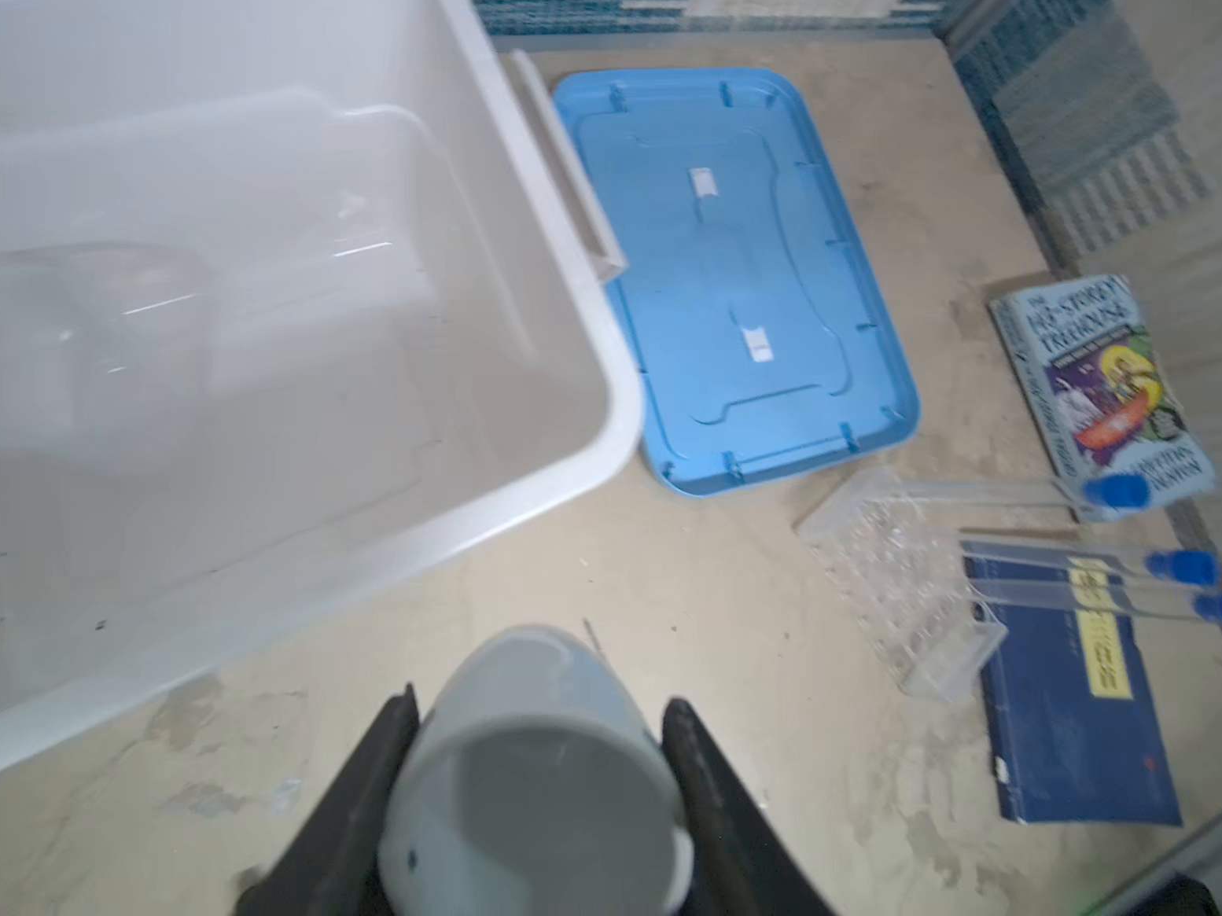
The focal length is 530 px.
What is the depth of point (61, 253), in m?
0.27
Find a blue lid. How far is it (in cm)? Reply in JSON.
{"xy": [749, 301], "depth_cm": 42.6}
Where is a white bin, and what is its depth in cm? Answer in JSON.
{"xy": [224, 351], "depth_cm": 33.3}
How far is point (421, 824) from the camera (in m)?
0.08
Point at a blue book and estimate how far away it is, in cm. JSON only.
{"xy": [1079, 753], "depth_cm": 38.3}
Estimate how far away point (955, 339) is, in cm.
47.4
